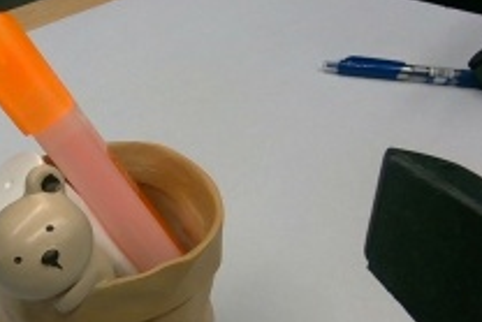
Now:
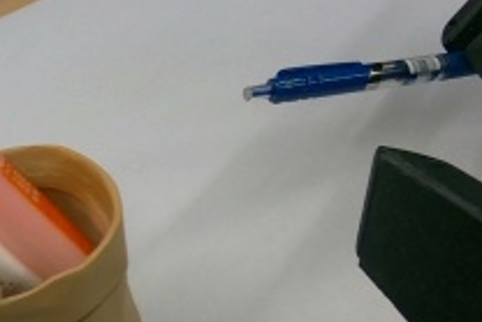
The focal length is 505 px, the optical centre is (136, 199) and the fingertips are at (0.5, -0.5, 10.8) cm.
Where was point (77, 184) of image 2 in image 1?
[173, 181]
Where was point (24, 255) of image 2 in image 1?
[123, 243]
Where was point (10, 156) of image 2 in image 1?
[114, 149]
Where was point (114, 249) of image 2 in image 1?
[215, 243]
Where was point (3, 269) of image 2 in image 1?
[109, 253]
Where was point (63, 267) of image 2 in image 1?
[166, 256]
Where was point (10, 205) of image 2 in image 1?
[116, 195]
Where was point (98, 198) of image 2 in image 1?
[192, 196]
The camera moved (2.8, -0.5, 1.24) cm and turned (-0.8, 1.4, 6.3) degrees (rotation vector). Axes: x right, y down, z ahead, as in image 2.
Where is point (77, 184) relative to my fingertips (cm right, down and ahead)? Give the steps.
In image 1: (173, 181)
Lens distortion: small
Without the rotation = (173, 181) rotated by (0.8, -1.4, -6.3) degrees = (158, 171)
Parallax in x = 158 - 77 = 81 px
Pixels from centre = 158 - 136 = 22 px
Depth = (focal length · move right - pixels from centre · move ahead) / parallax = (505 · 2.8 - 22 · 1.24) / 81 = (1414 - 27.28) / 81 = 1386.72 / 81 = 17.1 cm
Right of the camera = (x - centre x) · depth / focal length = (77 - 136) · 17.1 / 505 = -2.0 cm
Down from the camera = (y - centre y) · depth / focal length = (184 - 199) · 17.1 / 505 = -0.5 cm
Offset = (right, down, depth) - fingertips = (-2.0, -0.5, 17.1) - (0.5, -0.5, 10.8) = (-2.5, 0.0, 6.3) cm
Would the fingertips close on that exact spot? no
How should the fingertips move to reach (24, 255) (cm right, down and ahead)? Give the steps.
In image 1: (123, 243)
Lens distortion: small
Without the rotation = (123, 243) rotated by (0.8, -1.4, -6.3) degrees = (115, 238)
Parallax in x = 115 - 24 = 91 px
Pixels from centre = 115 - 136 = -21 px
Depth = (focal length · move right - pixels from centre · move ahead) / parallax = (505 · 2.8 - (-21) · 1.24) / 91 = (1414 - (-26.04)) / 91 = 1440.04 / 91 = 15.8 cm
Right of the camera = (x - centre x) · depth / focal length = (24 - 136) · 15.8 / 505 = -3.5 cm
Down from the camera = (y - centre y) · depth / focal length = (255 - 199) · 15.8 / 505 = 1.8 cm
Offset = (right, down, depth) - fingertips = (-3.5, 1.8, 15.8) - (0.5, -0.5, 10.8) = (-4.0, 2.3, 5.0) cm
Would the fingertips close on that exact spot? no
